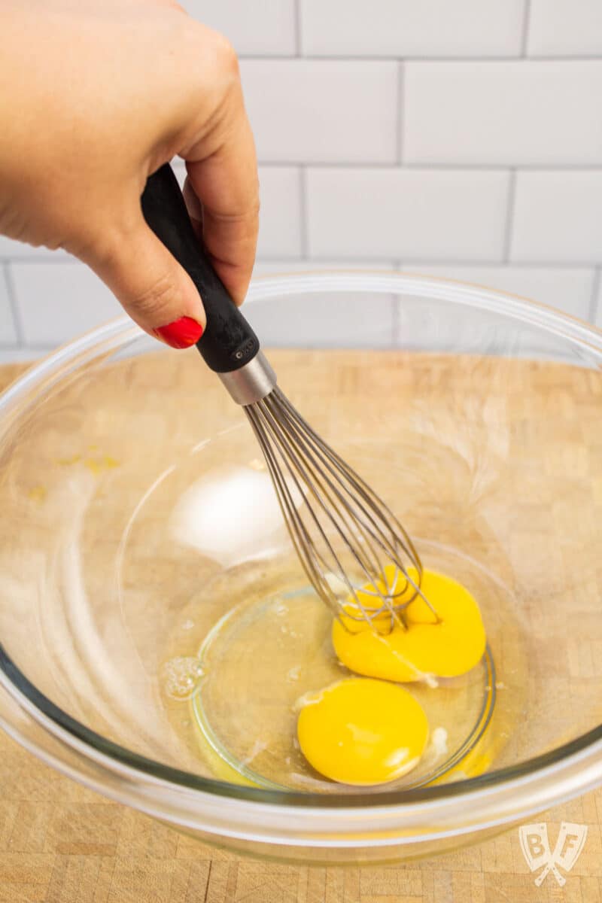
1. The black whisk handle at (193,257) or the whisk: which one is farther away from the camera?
That's the whisk.
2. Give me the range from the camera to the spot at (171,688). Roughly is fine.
Around 55 cm.
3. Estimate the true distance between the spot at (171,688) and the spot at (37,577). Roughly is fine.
About 7 cm, straight-line.
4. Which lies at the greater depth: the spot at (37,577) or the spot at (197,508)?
Probably the spot at (197,508).
